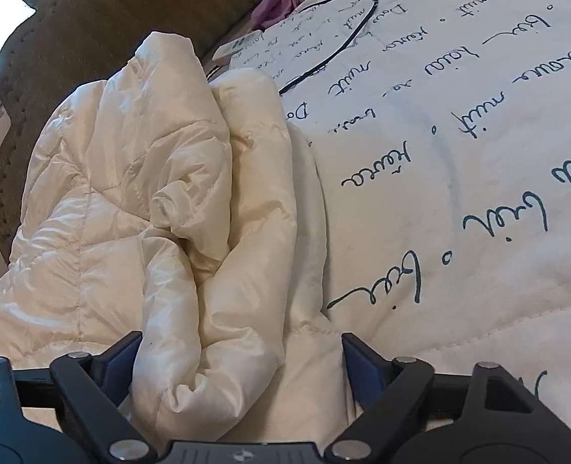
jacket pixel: 170,216
